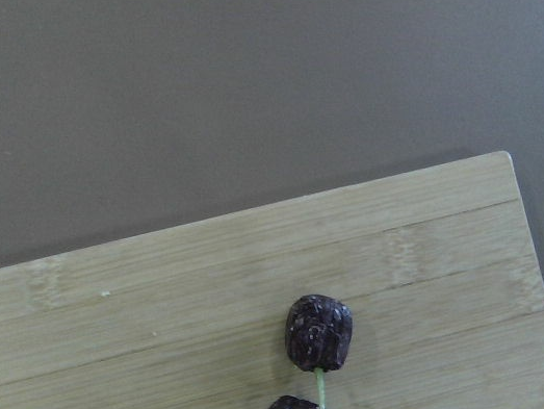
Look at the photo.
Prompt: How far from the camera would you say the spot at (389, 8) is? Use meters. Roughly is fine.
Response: 0.21

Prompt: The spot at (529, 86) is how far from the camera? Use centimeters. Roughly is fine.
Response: 21

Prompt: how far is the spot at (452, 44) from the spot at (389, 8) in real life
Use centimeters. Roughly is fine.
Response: 3

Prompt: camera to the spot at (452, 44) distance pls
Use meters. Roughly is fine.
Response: 0.21

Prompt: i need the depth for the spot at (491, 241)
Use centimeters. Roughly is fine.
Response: 18

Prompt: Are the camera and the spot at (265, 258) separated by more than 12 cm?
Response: yes

